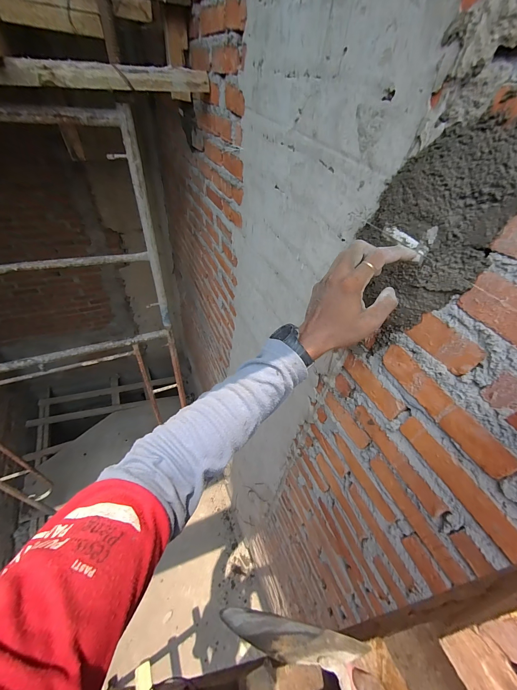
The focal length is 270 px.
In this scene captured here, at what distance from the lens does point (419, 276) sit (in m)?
0.330

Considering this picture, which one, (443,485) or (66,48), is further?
(66,48)

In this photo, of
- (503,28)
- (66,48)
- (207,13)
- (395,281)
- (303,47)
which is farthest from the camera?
(66,48)

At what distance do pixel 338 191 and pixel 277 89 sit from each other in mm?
269

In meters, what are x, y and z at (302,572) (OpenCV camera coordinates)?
(0.180, 0.927, 1.097)

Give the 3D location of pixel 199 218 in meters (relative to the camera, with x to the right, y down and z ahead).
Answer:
(-0.283, -0.606, 1.291)

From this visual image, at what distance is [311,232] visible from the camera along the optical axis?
521 millimetres

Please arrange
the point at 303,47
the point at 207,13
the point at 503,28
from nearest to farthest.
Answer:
the point at 503,28 → the point at 303,47 → the point at 207,13

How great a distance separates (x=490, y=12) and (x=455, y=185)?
0.132 m

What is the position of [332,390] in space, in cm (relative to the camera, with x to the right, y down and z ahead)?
(16.2, 10.0, 58.8)

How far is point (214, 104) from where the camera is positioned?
0.810m

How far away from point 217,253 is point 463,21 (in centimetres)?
97.1

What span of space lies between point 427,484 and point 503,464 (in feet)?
0.433

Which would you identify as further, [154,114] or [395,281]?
[154,114]

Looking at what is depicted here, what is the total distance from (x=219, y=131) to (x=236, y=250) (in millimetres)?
348

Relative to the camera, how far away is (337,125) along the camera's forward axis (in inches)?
16.06

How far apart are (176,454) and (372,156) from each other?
1.474 ft

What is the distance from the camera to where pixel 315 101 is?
436 millimetres

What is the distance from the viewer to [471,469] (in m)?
0.354

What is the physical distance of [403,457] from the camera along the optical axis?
0.448 m

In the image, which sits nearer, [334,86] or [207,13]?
[334,86]

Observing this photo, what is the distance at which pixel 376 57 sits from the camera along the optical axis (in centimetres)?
32.9

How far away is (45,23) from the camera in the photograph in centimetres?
69.8
